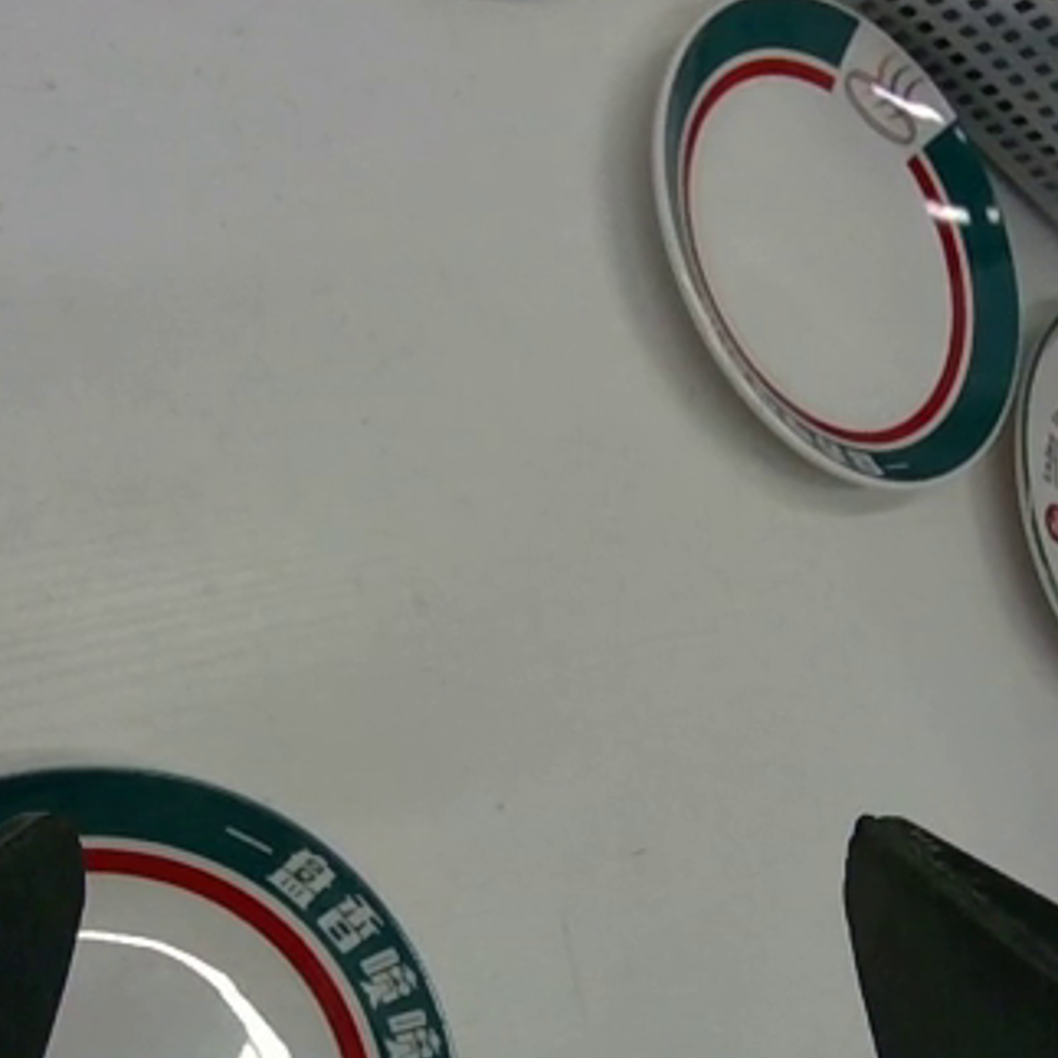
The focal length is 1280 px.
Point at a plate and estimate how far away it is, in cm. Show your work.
Position in the image: (833, 217)
Edge pixels: (720, 7), (952, 470)
Span in pixels = sqrt((952 - 720)^2 + (470 - 7)^2) = 518 px
Actual span ≈ 19.2 cm
Depth = focal length * actual span / span in pixels = 1280 * 19.2 / 518 = 47.4 cm
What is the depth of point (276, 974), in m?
0.333
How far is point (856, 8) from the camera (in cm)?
51.4
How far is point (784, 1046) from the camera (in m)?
0.435
